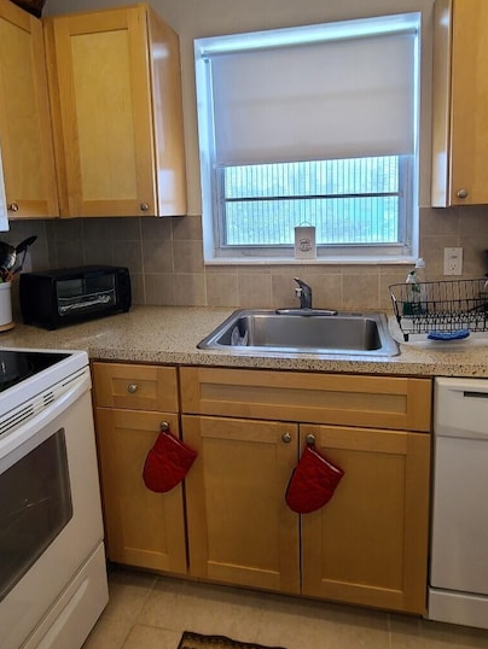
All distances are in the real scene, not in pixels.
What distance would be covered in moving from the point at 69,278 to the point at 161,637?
4.26 ft

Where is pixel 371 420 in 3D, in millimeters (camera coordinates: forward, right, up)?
(1345, 400, -287)

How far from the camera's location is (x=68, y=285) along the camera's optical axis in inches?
67.6

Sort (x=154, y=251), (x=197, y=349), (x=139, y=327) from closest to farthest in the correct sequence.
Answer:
(x=197, y=349) < (x=139, y=327) < (x=154, y=251)

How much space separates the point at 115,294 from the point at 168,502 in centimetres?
87

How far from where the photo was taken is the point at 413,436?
1326mm

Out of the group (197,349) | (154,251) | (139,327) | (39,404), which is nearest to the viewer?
(39,404)

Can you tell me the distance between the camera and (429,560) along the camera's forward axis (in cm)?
144

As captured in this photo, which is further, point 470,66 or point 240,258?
point 240,258

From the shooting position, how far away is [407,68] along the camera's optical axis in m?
1.64

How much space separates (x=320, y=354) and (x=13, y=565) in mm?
1011

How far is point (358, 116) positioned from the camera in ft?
5.73

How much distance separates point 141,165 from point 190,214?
38 centimetres

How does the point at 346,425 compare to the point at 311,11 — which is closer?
the point at 346,425

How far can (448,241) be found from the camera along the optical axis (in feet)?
5.65

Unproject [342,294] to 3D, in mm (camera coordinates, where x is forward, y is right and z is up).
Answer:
(1887, 450, 147)

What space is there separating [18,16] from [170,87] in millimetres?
612

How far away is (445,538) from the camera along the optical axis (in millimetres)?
1384

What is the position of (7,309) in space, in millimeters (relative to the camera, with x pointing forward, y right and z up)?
(1751, -953, 77)

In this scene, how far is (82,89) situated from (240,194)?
0.82m

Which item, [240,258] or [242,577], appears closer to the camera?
[242,577]

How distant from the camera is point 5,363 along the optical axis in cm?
138

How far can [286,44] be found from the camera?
1731 mm
